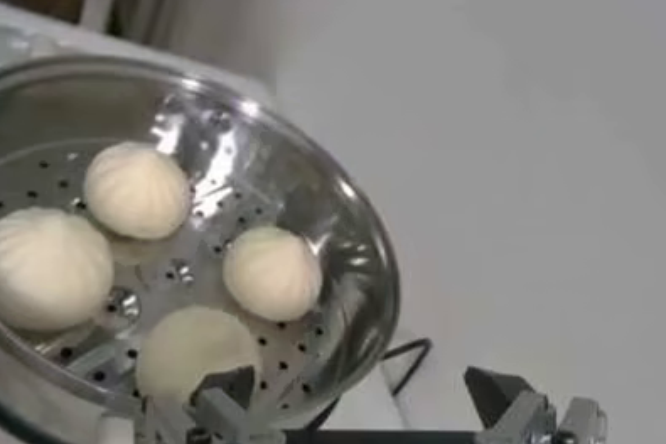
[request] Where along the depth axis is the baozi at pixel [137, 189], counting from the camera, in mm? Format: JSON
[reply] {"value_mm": 385}
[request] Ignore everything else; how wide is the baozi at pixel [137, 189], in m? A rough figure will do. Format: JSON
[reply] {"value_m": 0.07}
